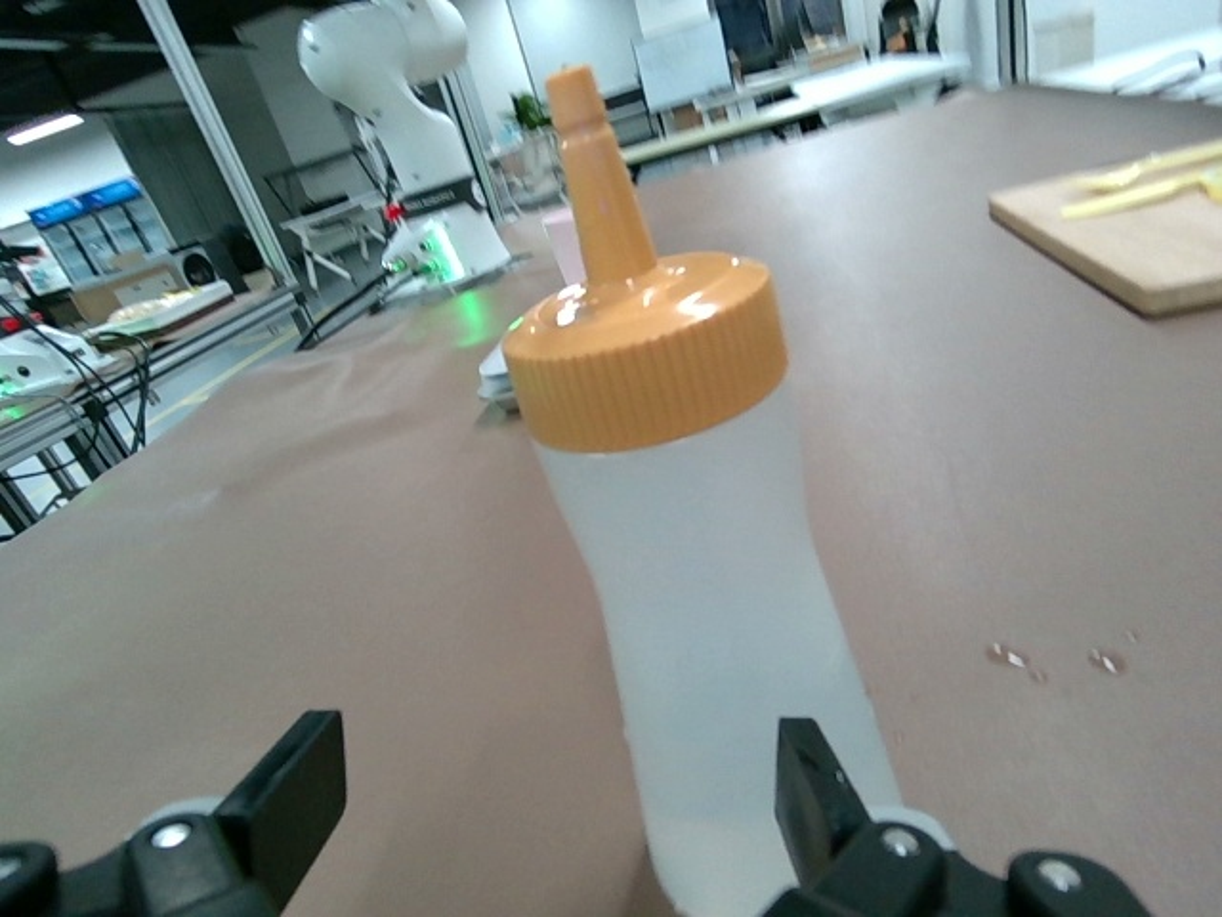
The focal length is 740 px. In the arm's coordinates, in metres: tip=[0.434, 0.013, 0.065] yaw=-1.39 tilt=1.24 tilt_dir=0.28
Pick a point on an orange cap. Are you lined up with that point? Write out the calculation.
Orange cap: at (652, 354)
Spot straight below the gripper: below the picture
Gap right in the picture ≈ 0.041 m
Gap up in the picture ≈ -0.009 m, ignoring height (the point only appears above the landing spot because of the viewpoint)
Picture right, in the arm's axes = (cos(yaw), sin(yaw)) = (cos(-1.39), sin(-1.39)) = (0.180, -0.984)
Picture up, in the arm's axes = (-sin(yaw), cos(yaw)) = (0.984, 0.180)
Move = gap right · picture right + gap up · picture up = 0.041 · (0.180, -0.984) + (-0.009) · (0.984, 0.180) = (-0.001, -0.042) m
Target = tip + move = (0.434, 0.013) + (-0.001, -0.042) = (0.433, -0.029) m
Distance to move = √((-0.001)² + (-0.042)²) = 0.042 m
Lined up (within 0.02 m)? 0.042 ≥ 0.02, so no
